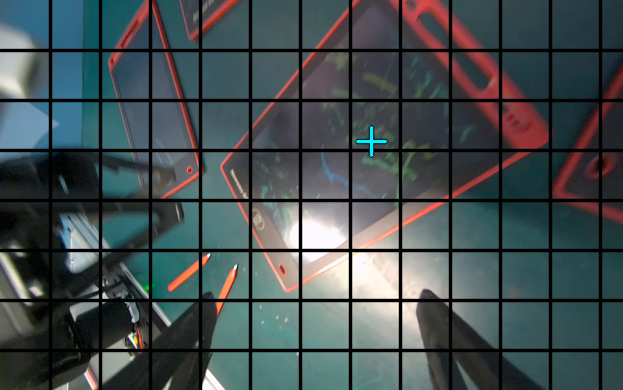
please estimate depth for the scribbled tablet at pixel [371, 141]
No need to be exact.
Maybe 16 centimeters.
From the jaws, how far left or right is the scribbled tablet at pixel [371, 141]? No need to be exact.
Something like 4 centimeters right.
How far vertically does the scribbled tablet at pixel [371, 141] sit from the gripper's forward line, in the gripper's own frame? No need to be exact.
Offset is 4 centimeters up.
